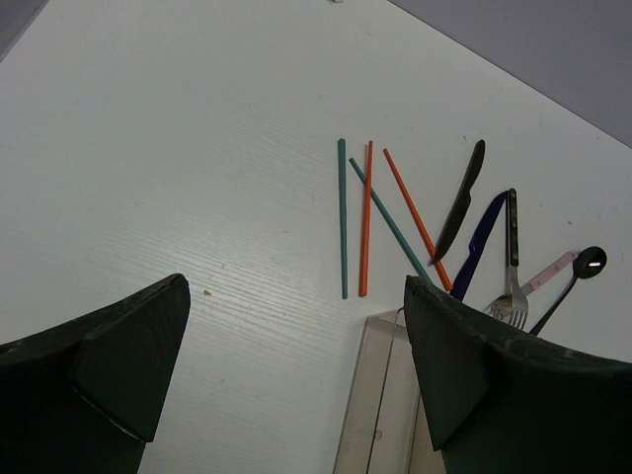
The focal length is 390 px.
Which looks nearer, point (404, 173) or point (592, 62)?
point (404, 173)

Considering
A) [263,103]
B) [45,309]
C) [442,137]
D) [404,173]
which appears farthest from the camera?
[442,137]

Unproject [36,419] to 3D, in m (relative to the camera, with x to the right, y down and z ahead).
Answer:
(-0.048, 0.032, 0.068)

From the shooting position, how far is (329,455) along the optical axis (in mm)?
358

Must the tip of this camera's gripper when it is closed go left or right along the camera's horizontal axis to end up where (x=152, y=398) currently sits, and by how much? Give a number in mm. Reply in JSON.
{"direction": "left", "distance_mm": 42}

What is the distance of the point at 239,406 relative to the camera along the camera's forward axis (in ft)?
1.126

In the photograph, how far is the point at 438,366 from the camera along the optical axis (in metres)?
0.108

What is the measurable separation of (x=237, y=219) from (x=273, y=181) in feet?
0.195

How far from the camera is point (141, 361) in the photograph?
10.9 cm

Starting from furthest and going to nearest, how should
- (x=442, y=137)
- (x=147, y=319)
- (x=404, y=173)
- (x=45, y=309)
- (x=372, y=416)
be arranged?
(x=442, y=137) → (x=404, y=173) → (x=372, y=416) → (x=45, y=309) → (x=147, y=319)

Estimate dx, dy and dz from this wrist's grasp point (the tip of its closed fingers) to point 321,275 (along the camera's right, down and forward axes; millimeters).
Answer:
(19, 19, 256)

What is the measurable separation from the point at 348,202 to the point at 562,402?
0.391 metres

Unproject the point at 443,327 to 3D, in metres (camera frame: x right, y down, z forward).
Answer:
(0.036, 0.023, 0.104)

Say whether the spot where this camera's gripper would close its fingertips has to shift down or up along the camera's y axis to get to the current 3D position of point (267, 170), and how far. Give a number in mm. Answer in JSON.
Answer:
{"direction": "up", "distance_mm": 92}

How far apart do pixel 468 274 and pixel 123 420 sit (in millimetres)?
444

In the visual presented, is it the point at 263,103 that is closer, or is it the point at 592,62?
the point at 263,103

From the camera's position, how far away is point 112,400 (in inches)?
3.67

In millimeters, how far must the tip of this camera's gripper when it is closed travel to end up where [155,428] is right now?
66

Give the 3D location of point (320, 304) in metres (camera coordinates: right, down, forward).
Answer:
(0.012, 0.065, 0.396)

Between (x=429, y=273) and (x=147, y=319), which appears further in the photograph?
(x=429, y=273)

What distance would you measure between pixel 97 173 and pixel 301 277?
21.7 cm

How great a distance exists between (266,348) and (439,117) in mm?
388

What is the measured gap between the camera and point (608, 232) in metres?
0.593

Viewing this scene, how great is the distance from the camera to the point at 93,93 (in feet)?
1.230

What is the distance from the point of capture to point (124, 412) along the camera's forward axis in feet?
0.326

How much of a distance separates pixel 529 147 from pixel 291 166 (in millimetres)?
390

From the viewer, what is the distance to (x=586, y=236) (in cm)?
57.1
